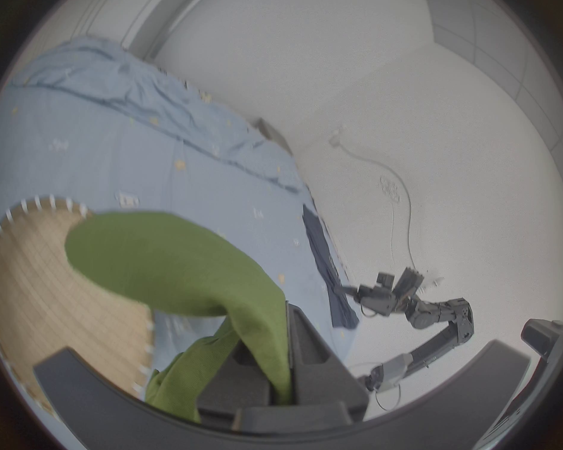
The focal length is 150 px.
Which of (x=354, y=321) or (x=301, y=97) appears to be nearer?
(x=354, y=321)

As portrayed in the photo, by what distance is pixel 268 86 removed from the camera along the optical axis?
3.728 ft

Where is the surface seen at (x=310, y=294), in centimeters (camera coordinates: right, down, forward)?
(11.2, 27.1, 56.6)

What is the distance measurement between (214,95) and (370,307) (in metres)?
1.715

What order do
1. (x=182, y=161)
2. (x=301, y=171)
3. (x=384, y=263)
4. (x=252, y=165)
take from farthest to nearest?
(x=301, y=171) > (x=384, y=263) > (x=252, y=165) > (x=182, y=161)

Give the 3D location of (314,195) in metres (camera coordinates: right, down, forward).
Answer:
(0.279, -0.250, 1.297)

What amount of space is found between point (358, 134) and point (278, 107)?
2.784ft

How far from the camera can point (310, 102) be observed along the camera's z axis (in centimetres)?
138.5

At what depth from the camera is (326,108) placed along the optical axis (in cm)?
136.7

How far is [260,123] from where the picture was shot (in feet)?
4.611

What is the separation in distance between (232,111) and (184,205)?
0.633 meters

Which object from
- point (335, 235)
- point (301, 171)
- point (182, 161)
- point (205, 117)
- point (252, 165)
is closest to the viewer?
point (182, 161)

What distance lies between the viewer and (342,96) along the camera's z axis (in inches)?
50.10

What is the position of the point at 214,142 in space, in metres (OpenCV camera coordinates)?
(-0.246, -0.304, 0.500)

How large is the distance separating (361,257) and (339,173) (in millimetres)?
679

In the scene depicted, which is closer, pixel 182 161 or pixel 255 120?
pixel 182 161

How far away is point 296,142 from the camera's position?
156.2 cm

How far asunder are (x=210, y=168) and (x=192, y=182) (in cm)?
11.3

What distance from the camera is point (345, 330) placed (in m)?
0.635

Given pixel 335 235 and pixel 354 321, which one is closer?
pixel 354 321

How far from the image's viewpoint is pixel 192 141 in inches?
17.33

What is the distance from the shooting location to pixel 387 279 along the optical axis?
315 mm

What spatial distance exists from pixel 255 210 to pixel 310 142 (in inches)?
47.97
